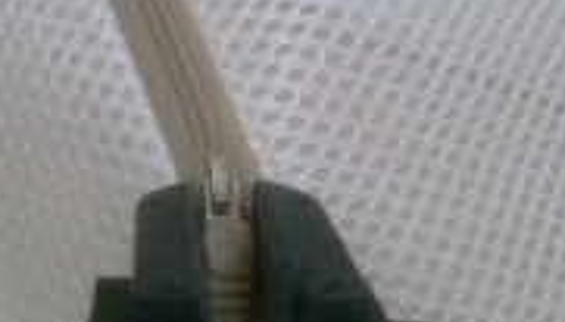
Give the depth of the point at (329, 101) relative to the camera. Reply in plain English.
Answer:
The point at (329, 101) sits about 13.4 centimetres away.
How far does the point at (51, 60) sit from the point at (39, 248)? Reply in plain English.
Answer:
~3.8 centimetres
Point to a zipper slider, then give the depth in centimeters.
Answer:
(220, 195), 11.0 centimetres
